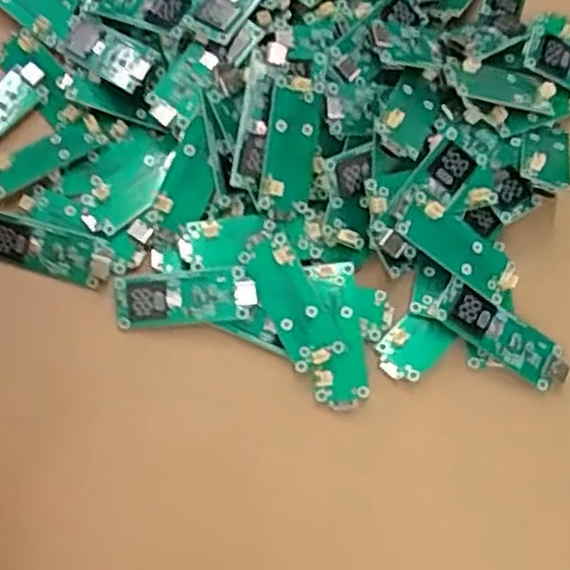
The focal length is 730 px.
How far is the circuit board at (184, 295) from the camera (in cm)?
26.3
